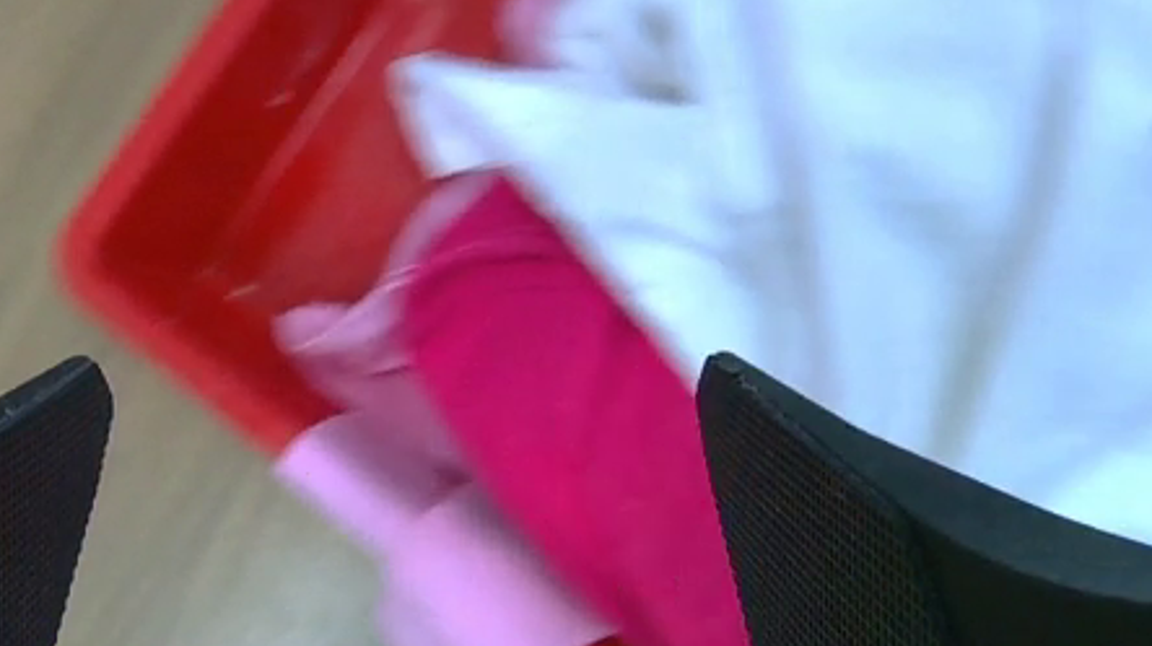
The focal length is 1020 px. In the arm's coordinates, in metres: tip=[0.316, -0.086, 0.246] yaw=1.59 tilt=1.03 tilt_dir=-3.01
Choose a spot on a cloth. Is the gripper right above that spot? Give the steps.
Cloth: pixel (893, 115)
Where the gripper would land: (504, 390)
Offset right in the image ≈ 0.097 m
Offset up in the image ≈ 0.062 m
Image right, in the arm's axes = (cos(yaw), sin(yaw)) = (cos(1.59), sin(1.59)) = (-0.019, 1.000)
Image up, in the arm's axes = (-sin(yaw), cos(yaw)) = (-1.000, -0.019)
Move = offset right × image right + offset up × image up = 0.097 × (-0.019, 1.000) + 0.062 × (-1.000, -0.019) = (-0.064, 0.096) m
New position = tip + move = (0.316, -0.086) + (-0.064, 0.096) = (0.252, 0.010) m
Distance to move = √((-0.064)² + 0.096²) = 0.115 m
Lined up (within 0.02 m)? 0.115 ≥ 0.02, so no
